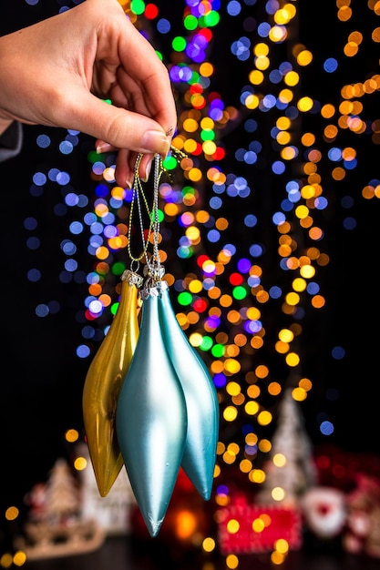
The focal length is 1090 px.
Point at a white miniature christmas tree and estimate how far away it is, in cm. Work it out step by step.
Pixel: (288, 457)
Endpoints: (282, 504), (291, 390)
Span in pixels = sqrt((291 - 282)**2 + (504 - 390)**2) = 114 px
Real span ~ 13.4 cm
Depth = focal length * real span / span in pixels = 1090 * 13.4 / 114 = 128.1 cm
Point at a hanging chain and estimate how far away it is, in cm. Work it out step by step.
Pixel: (153, 216)
Endpoints: (149, 285), (157, 154)
Span in pixels = sqrt((157 - 149)**2 + (285 - 154)**2) = 131 px
Real span ~ 7.7 cm
Depth = focal length * real span / span in pixels = 1090 * 7.7 / 131 = 64.1 cm
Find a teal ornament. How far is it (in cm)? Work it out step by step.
Pixel: (152, 418)
Endpoints: (150, 289), (152, 534)
Span in pixels = sqrt((152 - 150)**2 + (534 - 289)**2) = 245 px
Real span ~ 13.4 cm
Depth = focal length * real span / span in pixels = 1090 * 13.4 / 245 = 59.6 cm
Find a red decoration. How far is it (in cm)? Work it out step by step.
Pixel: (264, 525)
Endpoints: (218, 531), (301, 525)
Span in pixels = sqrt((301 - 218)**2 + (531 - 525)**2) = 83 px
Real span ~ 8.9 cm
Depth = focal length * real span / span in pixels = 1090 * 8.9 / 83 = 116.9 cm
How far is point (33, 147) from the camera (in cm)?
133.1
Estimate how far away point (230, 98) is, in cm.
140.5
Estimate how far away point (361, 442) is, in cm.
146.6
